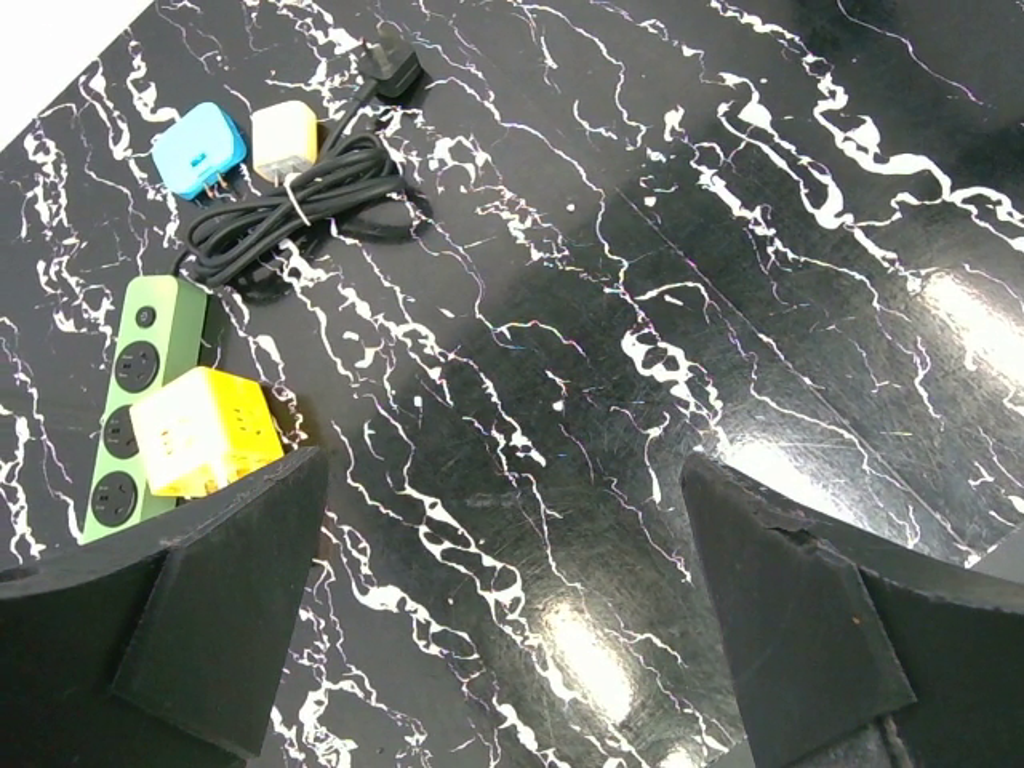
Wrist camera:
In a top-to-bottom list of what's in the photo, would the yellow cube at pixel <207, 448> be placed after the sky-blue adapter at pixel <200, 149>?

Yes.

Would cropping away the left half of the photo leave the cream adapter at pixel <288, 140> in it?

No.

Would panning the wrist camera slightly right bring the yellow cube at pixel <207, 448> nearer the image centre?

No.

